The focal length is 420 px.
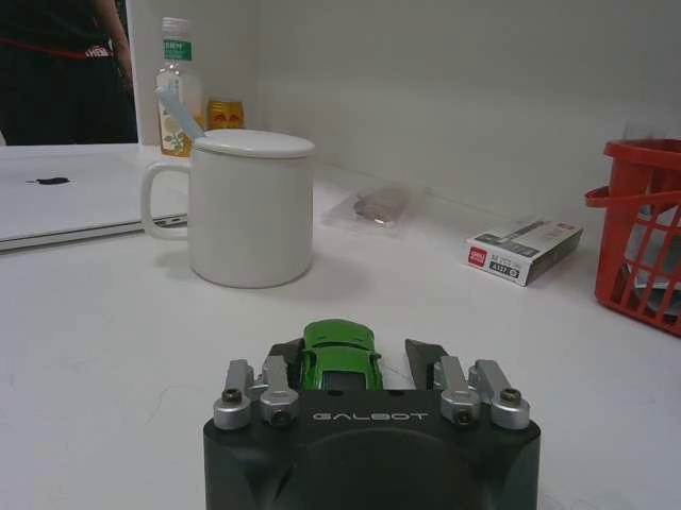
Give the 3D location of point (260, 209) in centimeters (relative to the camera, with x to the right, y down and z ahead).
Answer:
(-4.8, -3.1, 26.8)

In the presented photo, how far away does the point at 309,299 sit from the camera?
28.2cm

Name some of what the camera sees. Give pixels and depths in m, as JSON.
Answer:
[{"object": "small box", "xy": [522, 250], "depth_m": 0.344}, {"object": "car", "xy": [342, 354], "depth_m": 0.197}, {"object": "lidded white mug", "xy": [252, 208], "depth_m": 0.267}]

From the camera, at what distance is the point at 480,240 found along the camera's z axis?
14.07 inches

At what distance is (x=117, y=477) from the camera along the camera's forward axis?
0.147 m

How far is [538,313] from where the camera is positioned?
0.292m

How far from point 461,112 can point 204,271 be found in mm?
405

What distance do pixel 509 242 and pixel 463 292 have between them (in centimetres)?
8.0

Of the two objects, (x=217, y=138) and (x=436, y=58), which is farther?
(x=436, y=58)

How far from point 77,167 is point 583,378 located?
22.21 inches

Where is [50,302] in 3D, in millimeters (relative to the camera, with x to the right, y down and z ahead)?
(-171, 26, 248)

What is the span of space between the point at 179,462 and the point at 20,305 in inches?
6.31

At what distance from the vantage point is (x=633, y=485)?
0.543 feet

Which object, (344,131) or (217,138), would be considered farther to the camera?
(344,131)

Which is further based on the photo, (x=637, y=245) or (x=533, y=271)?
(x=533, y=271)

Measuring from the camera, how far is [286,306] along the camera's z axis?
0.885 ft

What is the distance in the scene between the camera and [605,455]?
0.178 meters

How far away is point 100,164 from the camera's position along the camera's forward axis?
54.2 centimetres
